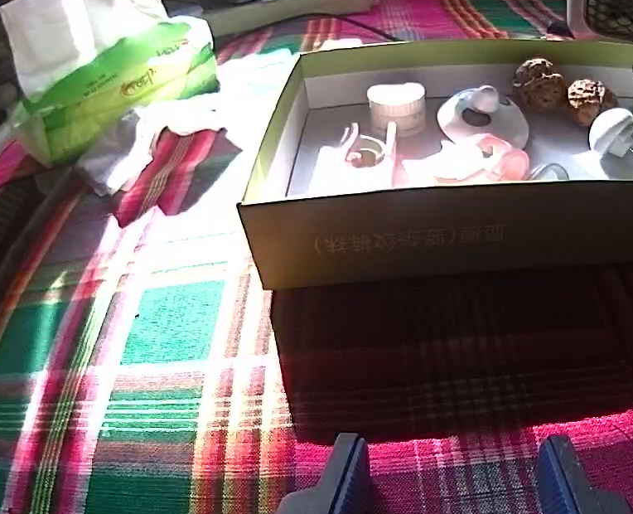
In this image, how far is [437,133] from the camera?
0.784ft

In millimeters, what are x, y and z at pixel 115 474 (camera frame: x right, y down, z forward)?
(-64, 61, 137)

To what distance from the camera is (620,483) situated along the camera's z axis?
10.1 centimetres

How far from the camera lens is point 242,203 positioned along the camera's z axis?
153 millimetres

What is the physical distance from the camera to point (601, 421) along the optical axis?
11.6cm

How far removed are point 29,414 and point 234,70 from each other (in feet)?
0.944

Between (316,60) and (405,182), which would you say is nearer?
(405,182)

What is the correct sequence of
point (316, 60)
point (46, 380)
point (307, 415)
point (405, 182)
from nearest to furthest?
1. point (307, 415)
2. point (46, 380)
3. point (405, 182)
4. point (316, 60)

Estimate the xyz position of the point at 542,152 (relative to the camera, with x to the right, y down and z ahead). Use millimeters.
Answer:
(100, -50, 214)

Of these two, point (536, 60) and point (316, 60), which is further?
point (316, 60)

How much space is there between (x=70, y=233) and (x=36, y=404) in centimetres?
10.4

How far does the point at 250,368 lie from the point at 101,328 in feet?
0.233

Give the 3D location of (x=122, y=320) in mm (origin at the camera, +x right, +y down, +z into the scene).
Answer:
(-76, 22, 186)

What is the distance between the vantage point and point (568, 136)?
0.222m

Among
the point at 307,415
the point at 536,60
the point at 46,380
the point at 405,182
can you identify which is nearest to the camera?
the point at 307,415

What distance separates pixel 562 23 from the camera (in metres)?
0.355

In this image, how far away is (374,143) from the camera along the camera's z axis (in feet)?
0.694

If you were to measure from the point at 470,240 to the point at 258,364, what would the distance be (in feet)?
0.249

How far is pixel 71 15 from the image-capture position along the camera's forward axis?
28.5cm

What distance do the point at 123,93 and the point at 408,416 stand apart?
27.0cm

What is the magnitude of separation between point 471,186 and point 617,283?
65mm

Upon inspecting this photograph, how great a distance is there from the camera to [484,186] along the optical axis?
0.139 m

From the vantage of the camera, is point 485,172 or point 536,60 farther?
point 536,60
